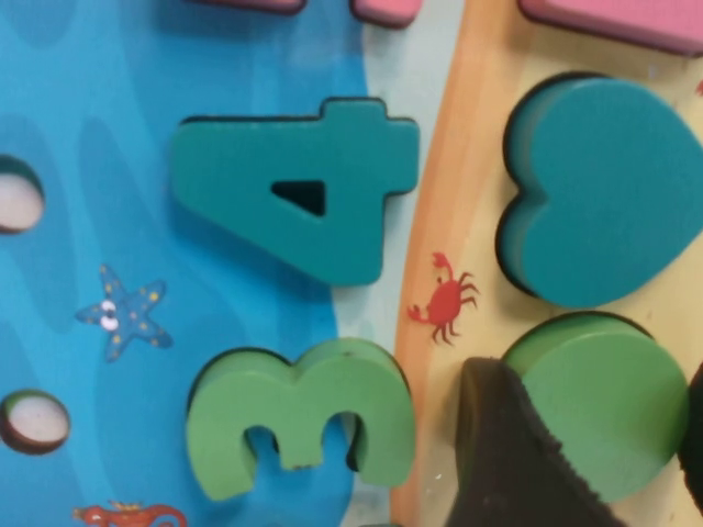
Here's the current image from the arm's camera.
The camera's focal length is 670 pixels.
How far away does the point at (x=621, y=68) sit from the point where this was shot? ~10.5 centimeters
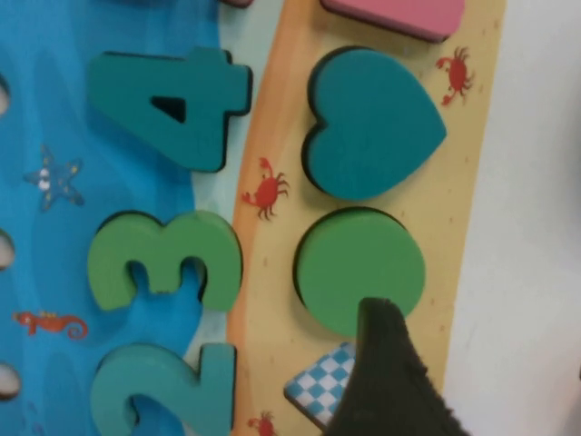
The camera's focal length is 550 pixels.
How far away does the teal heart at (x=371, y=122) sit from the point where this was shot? ~13.2 centimeters
